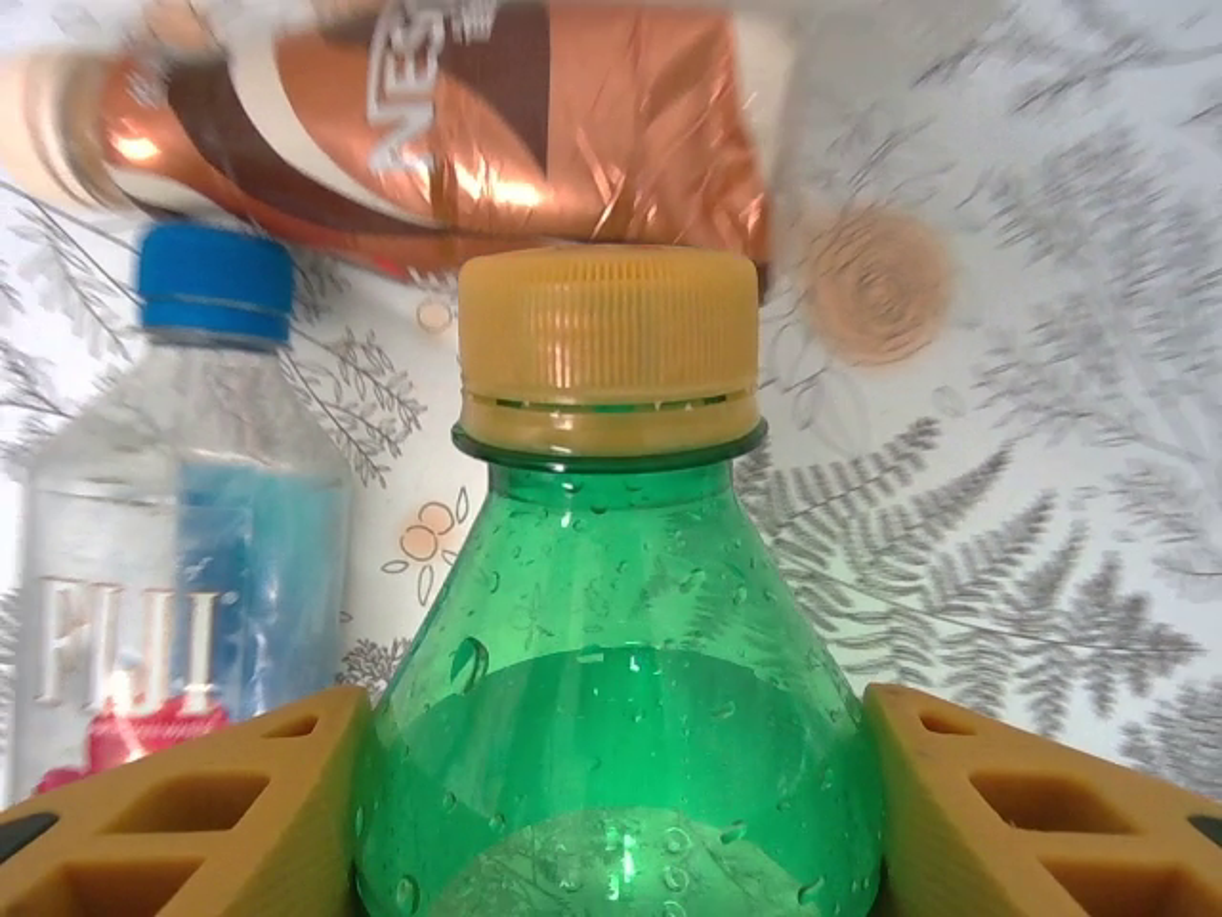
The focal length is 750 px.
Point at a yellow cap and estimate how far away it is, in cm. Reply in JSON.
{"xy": [596, 348], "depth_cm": 7.0}
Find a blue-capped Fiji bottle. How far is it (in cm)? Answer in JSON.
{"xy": [188, 501], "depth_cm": 13.9}
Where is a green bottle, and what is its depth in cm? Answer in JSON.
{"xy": [617, 730], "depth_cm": 6.8}
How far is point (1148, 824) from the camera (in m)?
0.062
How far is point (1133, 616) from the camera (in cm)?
20.7
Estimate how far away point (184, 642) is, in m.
0.137
